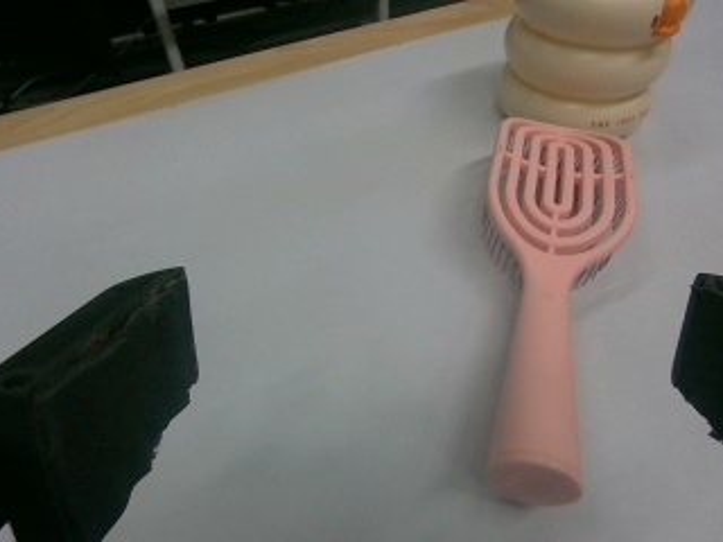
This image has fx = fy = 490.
Q: distance from camera to point [233, 138]? Use cm.
A: Point [233, 138] sits about 34 centimeters away.
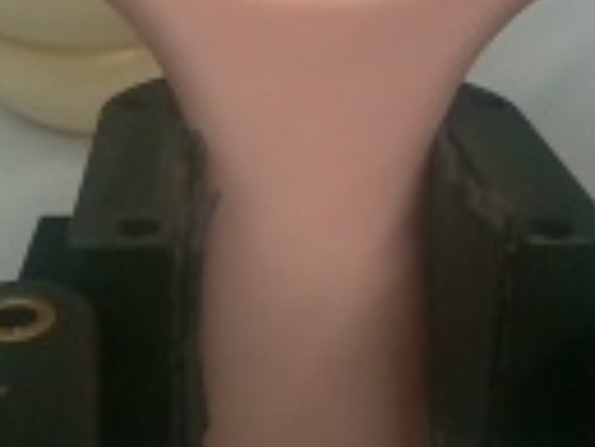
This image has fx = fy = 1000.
Q: distance from camera to point [588, 16]? Use cm.
A: Point [588, 16] sits about 30 centimeters away.
